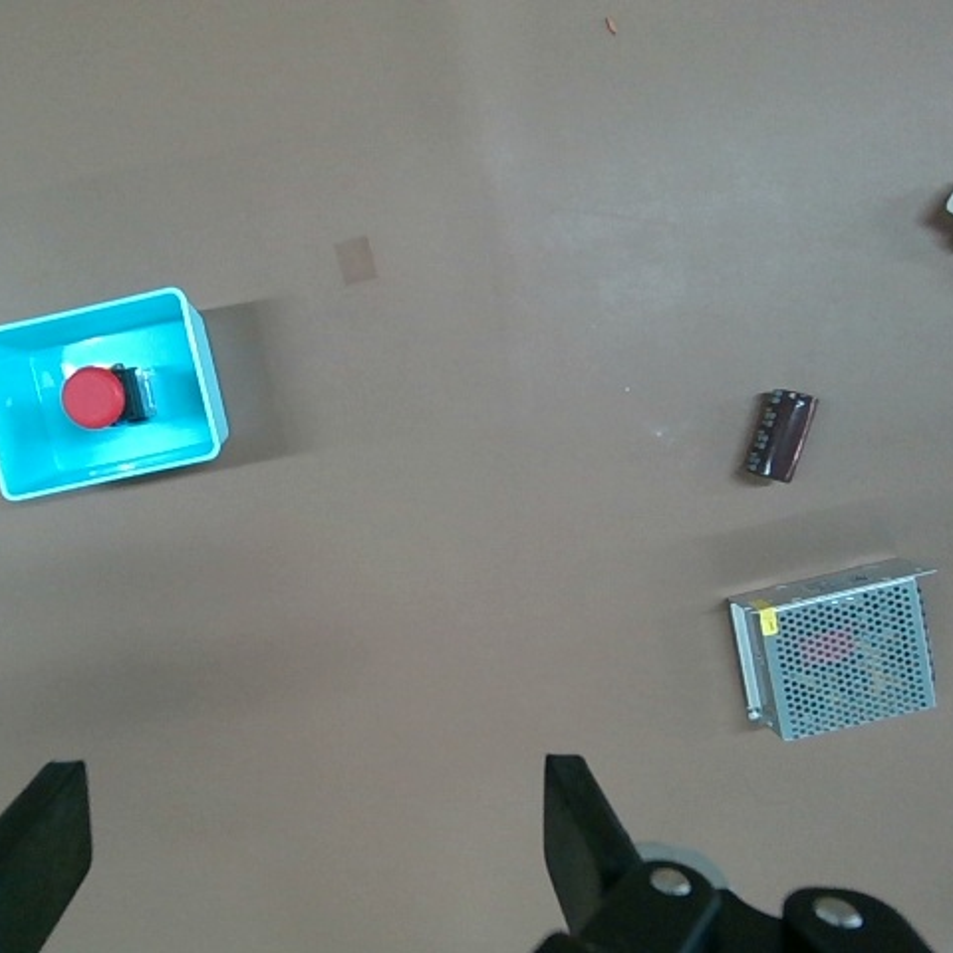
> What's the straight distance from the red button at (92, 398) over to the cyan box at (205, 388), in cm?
6.9
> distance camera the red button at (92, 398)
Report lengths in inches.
18.5
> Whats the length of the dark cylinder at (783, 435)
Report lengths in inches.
2.4
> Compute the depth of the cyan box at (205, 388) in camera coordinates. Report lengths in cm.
48.1
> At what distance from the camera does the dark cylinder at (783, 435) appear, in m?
0.525
